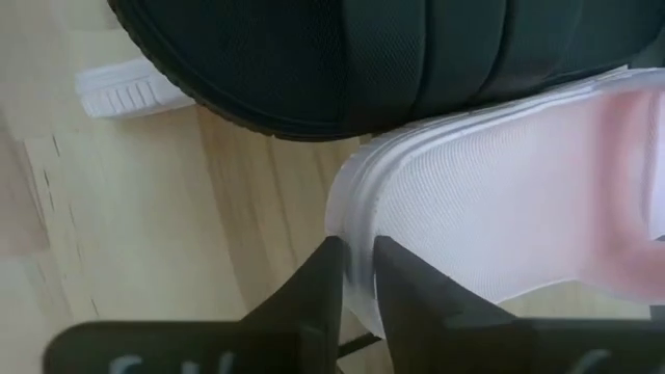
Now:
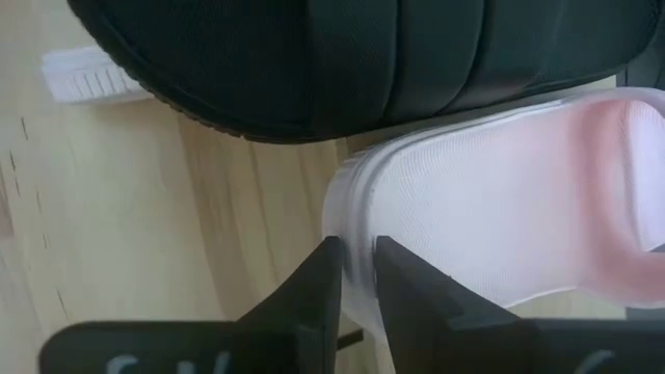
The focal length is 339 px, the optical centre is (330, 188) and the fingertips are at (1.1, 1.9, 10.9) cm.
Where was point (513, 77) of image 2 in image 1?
[535, 68]
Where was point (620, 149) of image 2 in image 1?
[645, 140]
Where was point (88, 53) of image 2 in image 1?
[119, 69]
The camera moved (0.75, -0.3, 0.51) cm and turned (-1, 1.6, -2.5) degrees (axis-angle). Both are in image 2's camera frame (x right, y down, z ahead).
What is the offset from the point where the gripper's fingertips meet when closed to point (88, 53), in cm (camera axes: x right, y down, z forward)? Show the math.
Same point in image 1: (119, 69)
Lens distortion: small
With the camera's turn undone = (119, 69) rotated by (1, -1.6, 2.5) degrees = (110, 51)
Parallax in x = 110 - 88 = 22 px
Pixels from centre = 110 - 330 = -220 px
Depth = (focal length × move right - pixels from centre × move ahead) / parallax = (339 × 0.75 - (-220) × 0.51) / 22 = (254.25 - (-112.2)) / 22 = 366.45 / 22 = 16.7 cm
Right of the camera ≈ -12.1 cm
Down from the camera ≈ -6.7 cm
Offset = (right, down, depth) - fingertips = (-12.1, -6.7, 16.7) - (1.1, 1.9, 10.9) = (-13.2, -8.6, 5.8) cm
If I closed now, would that point be between the fingertips? no
